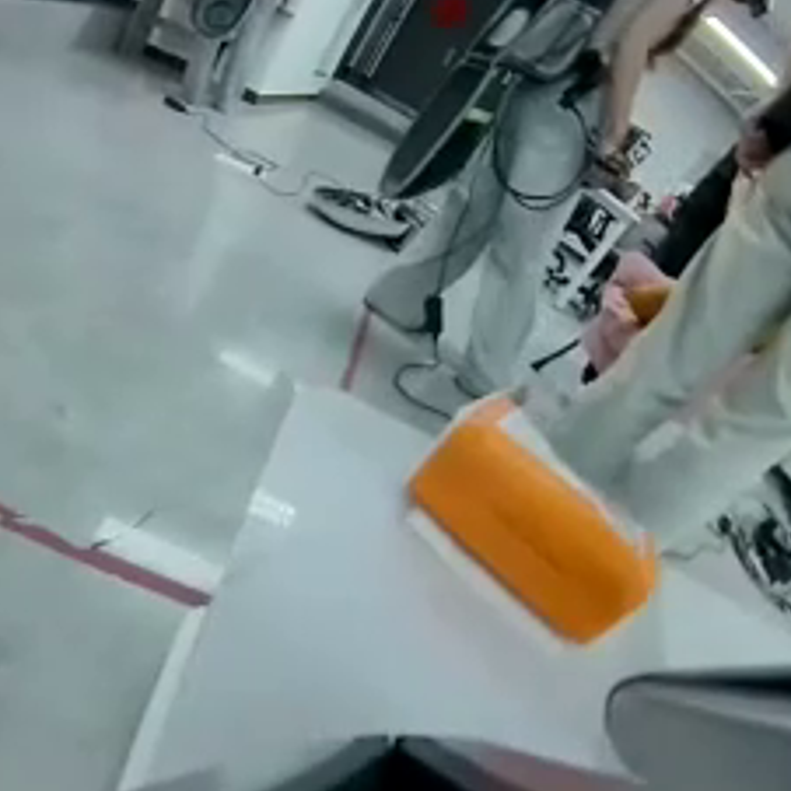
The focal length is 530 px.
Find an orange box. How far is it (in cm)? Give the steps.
Position in the image: (537, 523)
Edge pixels: (443, 437), (628, 613)
Span in pixels = sqrt((628 - 443)^2 + (613 - 437)^2) = 255 px
True span ≈ 15.3 cm
Depth = focal length * true span / span in pixels = 530 * 15.3 / 255 = 31.8 cm
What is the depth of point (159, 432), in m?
0.85
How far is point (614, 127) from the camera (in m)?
1.04
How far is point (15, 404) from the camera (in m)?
0.73
